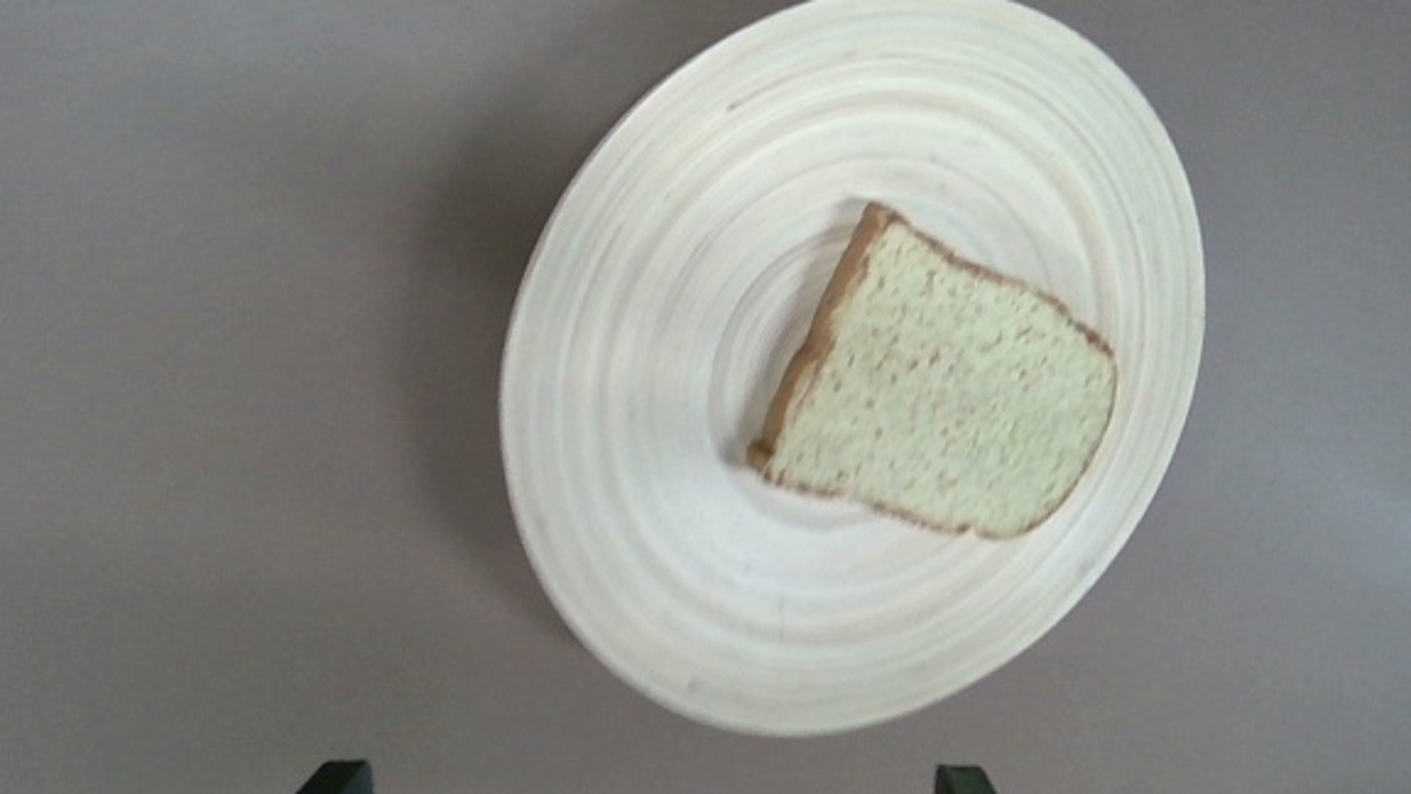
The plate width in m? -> 0.308m
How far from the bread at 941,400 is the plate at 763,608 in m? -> 0.120m
